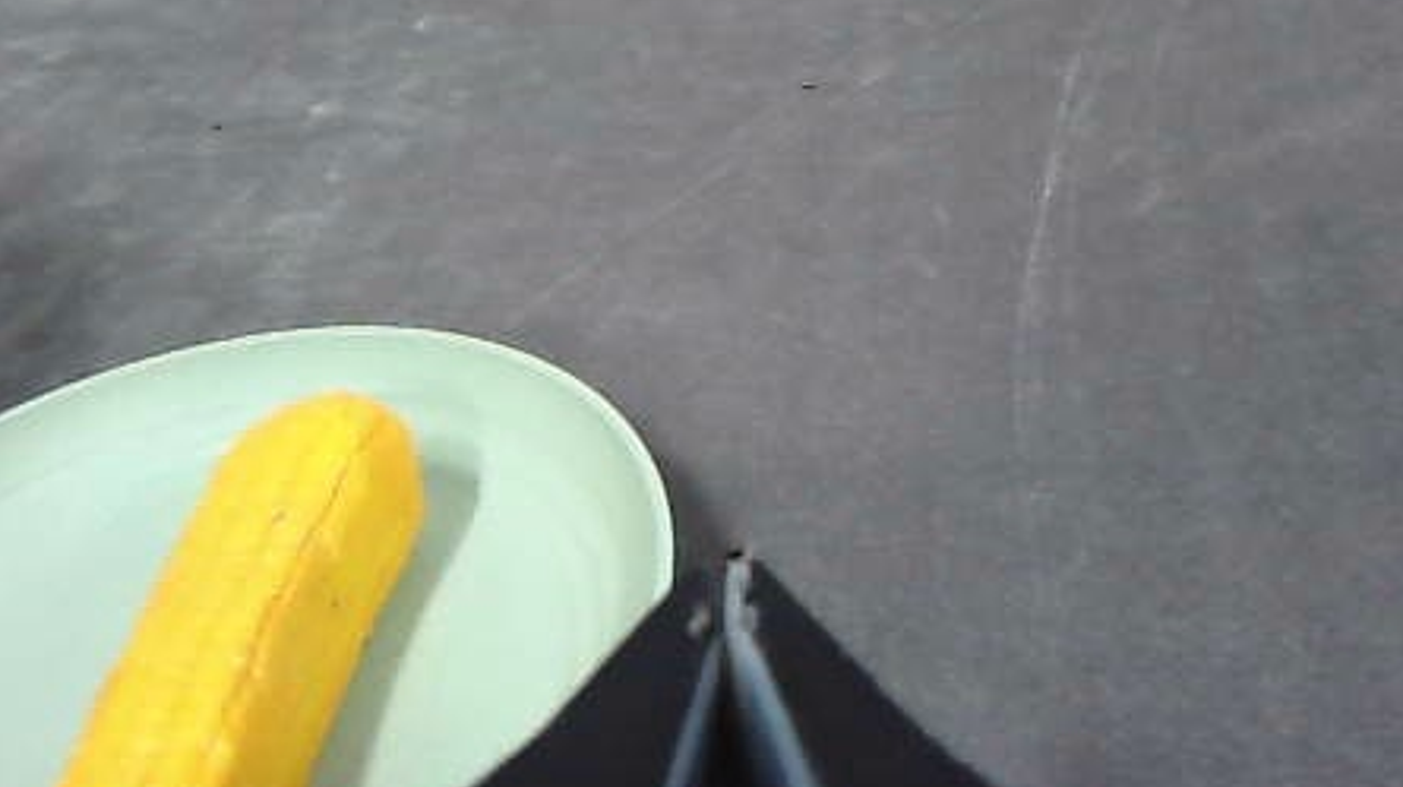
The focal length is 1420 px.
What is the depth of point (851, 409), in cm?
34.6
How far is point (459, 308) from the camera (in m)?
0.41
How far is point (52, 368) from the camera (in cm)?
40.6
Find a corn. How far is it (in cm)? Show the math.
Pixel: (206, 731)
Endpoints: (144, 609), (340, 698)
Size in pixels = sqrt((340 - 144)**2 + (698 - 609)**2) = 215 px
Physical size ~ 3.9 cm
Distance = focal length * physical size / size in pixels = 1420 * 3.9 / 215 = 25.8 cm
